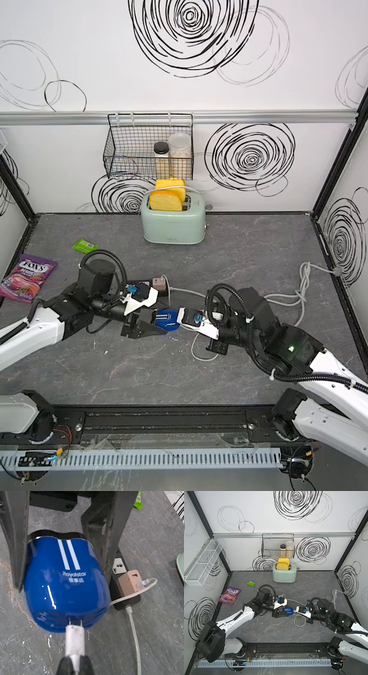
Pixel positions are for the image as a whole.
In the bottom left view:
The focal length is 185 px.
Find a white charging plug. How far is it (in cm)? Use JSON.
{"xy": [75, 636], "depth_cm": 9.9}
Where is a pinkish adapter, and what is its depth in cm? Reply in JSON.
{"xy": [129, 579], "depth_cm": 33.2}
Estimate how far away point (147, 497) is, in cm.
63.4
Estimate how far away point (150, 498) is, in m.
0.637
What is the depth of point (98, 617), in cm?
11.6
